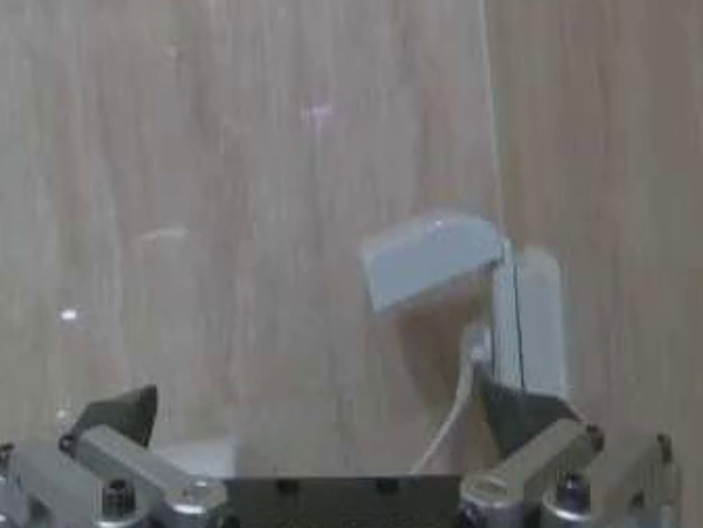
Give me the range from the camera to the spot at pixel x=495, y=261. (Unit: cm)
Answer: 57.3 cm.
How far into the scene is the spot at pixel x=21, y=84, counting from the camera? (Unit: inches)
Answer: 27.1 in.
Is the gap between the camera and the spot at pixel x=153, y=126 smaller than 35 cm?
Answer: No.
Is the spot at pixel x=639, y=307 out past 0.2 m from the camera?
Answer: Yes.
